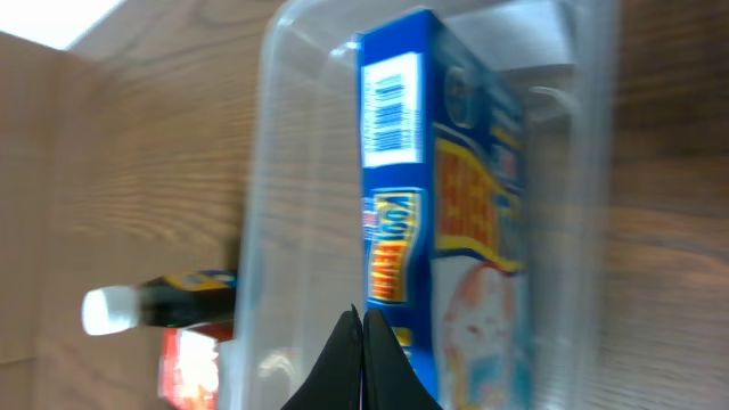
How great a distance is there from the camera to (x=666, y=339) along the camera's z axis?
0.152 metres

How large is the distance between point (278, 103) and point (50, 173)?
0.651 metres

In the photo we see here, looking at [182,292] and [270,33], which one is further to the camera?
[270,33]

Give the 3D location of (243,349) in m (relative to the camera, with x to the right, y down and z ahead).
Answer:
(-0.098, 0.122, 0.307)

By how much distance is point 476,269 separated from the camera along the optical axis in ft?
0.415

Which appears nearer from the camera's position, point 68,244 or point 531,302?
point 531,302

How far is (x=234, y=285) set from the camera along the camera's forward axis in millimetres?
298

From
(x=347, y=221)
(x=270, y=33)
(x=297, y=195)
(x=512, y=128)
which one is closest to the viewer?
(x=512, y=128)

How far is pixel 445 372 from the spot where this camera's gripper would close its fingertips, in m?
0.031

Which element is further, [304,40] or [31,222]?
[31,222]

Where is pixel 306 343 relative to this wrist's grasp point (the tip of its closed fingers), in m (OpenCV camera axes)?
(-0.040, 0.069, 0.177)

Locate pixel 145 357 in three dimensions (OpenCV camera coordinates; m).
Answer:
(-0.249, 0.177, 0.422)

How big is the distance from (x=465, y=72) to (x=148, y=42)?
0.495 m

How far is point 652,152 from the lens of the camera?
159 mm

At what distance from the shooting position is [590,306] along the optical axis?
16.8 cm

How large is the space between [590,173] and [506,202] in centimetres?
5.1

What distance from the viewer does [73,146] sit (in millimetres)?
626

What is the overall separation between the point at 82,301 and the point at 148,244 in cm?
22.9

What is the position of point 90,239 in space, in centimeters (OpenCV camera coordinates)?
(-40.6, 5.5, 55.0)

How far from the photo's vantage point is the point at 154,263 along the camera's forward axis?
42.4cm

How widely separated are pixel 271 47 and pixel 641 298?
1.023 feet

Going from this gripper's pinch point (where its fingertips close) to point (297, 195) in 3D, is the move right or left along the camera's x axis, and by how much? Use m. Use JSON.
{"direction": "left", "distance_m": 0.049}

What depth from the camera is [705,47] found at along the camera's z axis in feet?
0.495

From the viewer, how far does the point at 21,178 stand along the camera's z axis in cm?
67.5

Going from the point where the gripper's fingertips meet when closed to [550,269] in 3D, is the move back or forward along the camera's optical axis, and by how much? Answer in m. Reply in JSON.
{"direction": "forward", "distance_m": 0.084}

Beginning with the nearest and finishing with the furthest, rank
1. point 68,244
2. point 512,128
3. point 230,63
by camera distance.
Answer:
1. point 512,128
2. point 230,63
3. point 68,244

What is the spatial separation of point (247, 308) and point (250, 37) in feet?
0.799
